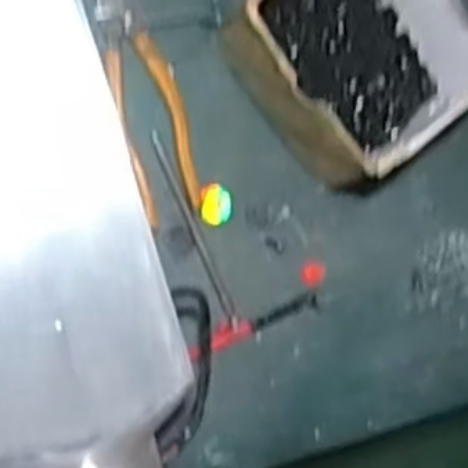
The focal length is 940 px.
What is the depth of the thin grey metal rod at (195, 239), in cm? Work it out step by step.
Opposite edges: (152, 131), (235, 323)
Actual span ≈ 14.8 cm
Span in the image = √((235 − 152)² + (323 − 131)²) = 209 px
Distance from the camera = focal length × actual span / span in the image = 940 × 14.8 / 209 = 66.6 cm
